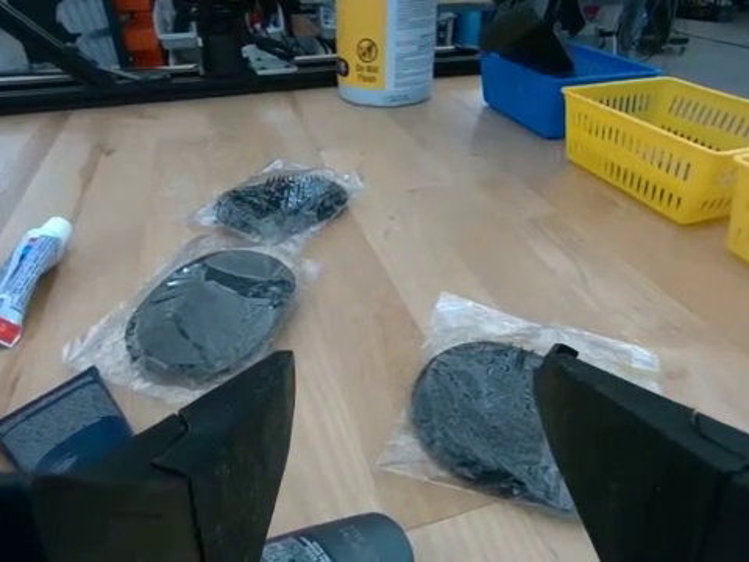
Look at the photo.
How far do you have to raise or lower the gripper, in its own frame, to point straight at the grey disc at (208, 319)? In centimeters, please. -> down 5.0 cm
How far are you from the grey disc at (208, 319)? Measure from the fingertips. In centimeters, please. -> 16.9 cm
